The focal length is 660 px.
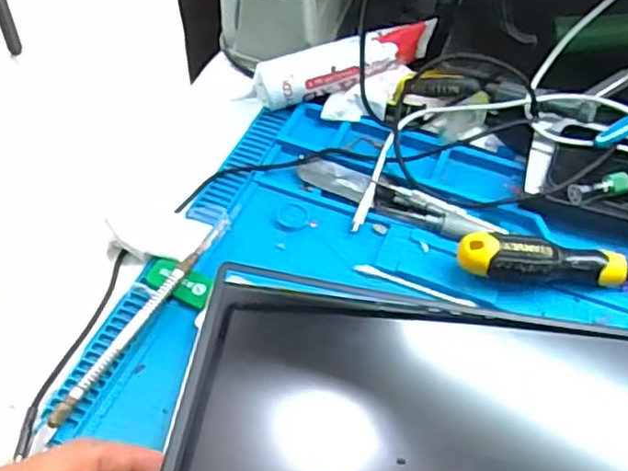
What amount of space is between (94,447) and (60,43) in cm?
187.9

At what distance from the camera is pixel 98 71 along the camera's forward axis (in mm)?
2026

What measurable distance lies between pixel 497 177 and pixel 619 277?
0.122 m

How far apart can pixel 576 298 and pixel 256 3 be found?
1.106 ft

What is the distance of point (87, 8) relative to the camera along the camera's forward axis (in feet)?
6.335

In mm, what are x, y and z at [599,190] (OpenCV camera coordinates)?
(195, -30, 451)

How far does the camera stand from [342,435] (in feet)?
3.688

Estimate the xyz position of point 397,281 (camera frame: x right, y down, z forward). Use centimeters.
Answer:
(5.5, 3.0, 43.1)

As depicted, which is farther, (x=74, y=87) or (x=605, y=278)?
(x=74, y=87)

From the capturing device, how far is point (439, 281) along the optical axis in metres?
0.425

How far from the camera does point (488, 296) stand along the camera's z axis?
16.49 inches

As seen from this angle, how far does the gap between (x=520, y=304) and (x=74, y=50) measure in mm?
1854

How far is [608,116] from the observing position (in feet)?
1.603

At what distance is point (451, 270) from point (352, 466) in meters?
0.780

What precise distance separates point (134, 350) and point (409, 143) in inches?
10.19

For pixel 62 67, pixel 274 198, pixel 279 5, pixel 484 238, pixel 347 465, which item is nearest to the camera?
pixel 484 238

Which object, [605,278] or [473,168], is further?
[473,168]

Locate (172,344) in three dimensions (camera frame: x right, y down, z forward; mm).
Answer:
(-85, 66, 399)

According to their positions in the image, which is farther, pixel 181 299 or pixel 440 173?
pixel 440 173

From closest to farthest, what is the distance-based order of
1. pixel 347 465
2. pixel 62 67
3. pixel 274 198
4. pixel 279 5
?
pixel 274 198
pixel 279 5
pixel 347 465
pixel 62 67

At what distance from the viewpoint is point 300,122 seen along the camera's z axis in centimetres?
52.6

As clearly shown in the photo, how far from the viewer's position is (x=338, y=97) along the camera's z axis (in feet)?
1.752

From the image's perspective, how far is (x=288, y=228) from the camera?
1.508 feet
